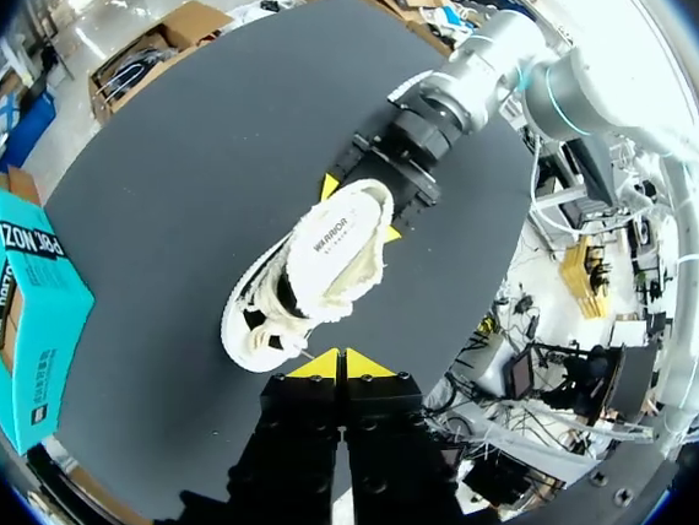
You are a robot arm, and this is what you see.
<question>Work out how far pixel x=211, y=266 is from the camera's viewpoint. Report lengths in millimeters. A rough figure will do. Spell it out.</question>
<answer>two hundred eighty millimetres</answer>
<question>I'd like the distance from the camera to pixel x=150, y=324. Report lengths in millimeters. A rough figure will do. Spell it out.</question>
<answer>two hundred forty-nine millimetres</answer>
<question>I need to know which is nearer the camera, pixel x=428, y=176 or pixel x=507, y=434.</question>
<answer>pixel x=428, y=176</answer>
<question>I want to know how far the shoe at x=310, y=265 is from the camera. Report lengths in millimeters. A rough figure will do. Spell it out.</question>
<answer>two hundred ninety-three millimetres</answer>
